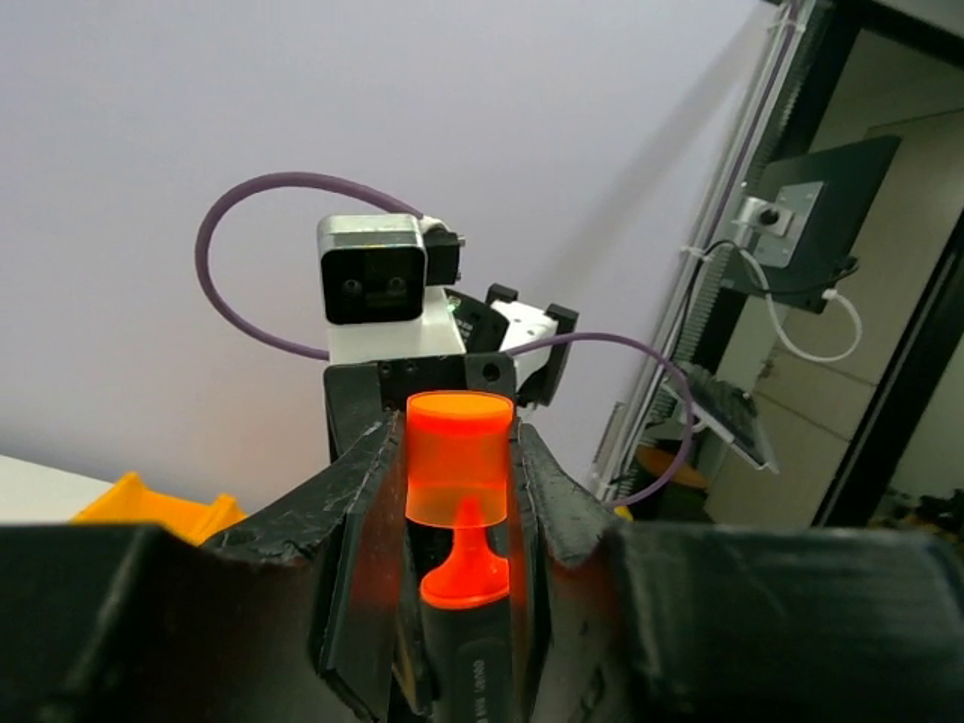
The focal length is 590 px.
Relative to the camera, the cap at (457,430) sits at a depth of 131mm.
